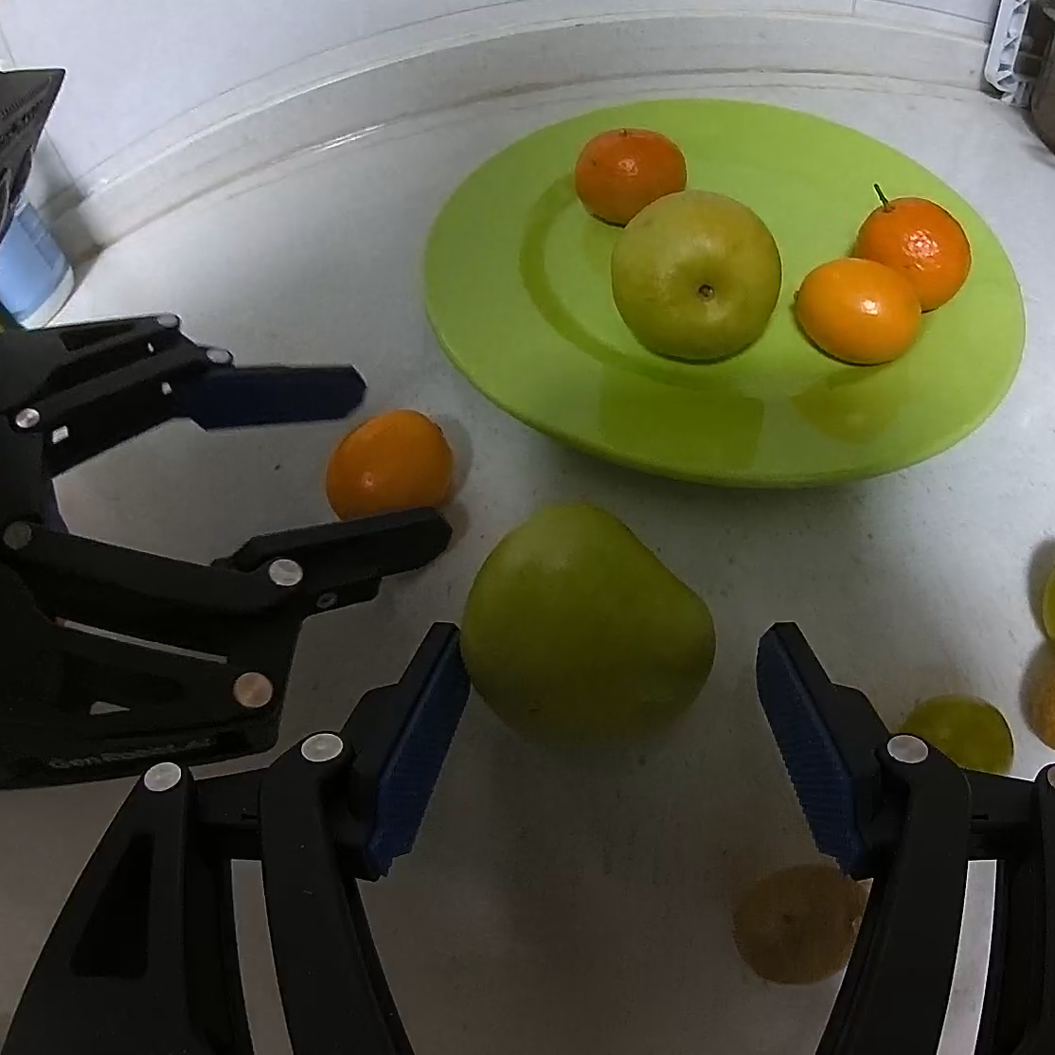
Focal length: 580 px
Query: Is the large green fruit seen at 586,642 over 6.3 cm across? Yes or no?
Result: no
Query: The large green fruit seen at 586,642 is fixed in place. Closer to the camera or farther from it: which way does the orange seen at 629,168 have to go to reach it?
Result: closer
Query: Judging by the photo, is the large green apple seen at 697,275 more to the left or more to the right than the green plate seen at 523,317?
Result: right
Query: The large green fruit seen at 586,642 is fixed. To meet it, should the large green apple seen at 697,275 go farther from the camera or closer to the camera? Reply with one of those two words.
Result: closer
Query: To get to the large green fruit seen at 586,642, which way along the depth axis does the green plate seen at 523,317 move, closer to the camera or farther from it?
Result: closer
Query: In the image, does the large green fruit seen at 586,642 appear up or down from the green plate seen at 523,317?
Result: down
